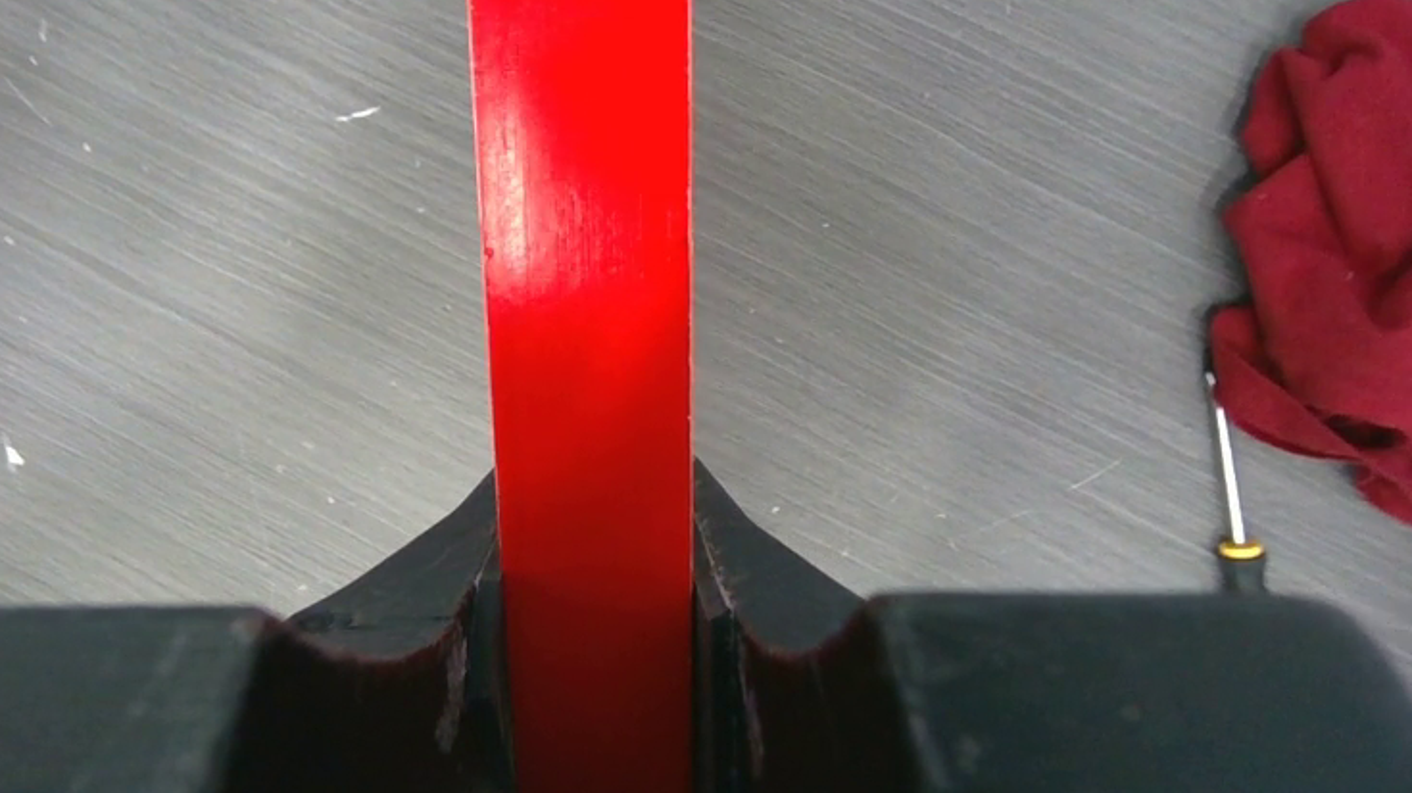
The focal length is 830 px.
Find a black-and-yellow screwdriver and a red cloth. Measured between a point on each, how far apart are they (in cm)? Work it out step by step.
Black-and-yellow screwdriver: at (1241, 555), depth ≈ 42.0 cm
Red cloth: at (1332, 346), depth ≈ 35.9 cm
Gap in the image plane ≈ 10.6 cm
Depth gap = 42.0 - 35.9 = 6.1 cm
Distance = √(gap in the image plane² + depth gap²) = √(10.6² + 6.1²) = 12.2 cm
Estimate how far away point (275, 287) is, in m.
0.462
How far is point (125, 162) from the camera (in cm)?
46.1
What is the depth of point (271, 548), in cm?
48.0
